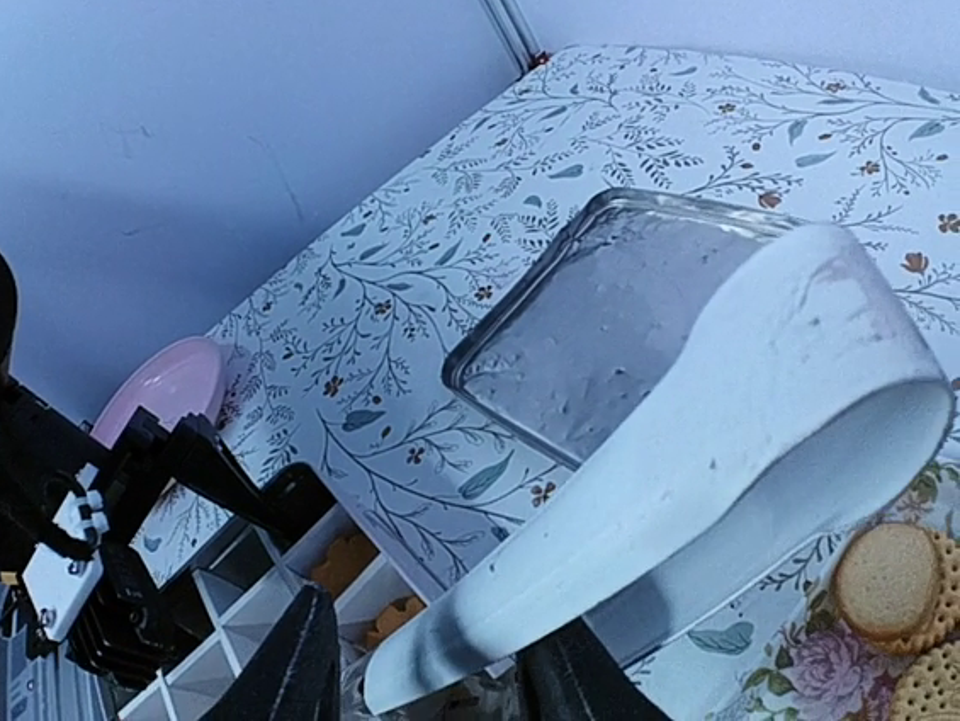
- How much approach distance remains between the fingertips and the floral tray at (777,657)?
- 2.1 cm.
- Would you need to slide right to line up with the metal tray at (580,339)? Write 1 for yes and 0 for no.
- 1
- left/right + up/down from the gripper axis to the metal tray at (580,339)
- 9.0 cm right; 6.3 cm down.
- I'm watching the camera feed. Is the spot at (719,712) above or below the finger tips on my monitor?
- Below.
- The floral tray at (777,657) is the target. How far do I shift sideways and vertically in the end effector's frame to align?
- 12.3 cm right; 8.5 cm down.
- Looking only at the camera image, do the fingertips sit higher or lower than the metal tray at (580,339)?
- Lower.
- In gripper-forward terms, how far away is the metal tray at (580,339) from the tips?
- 21.7 cm.
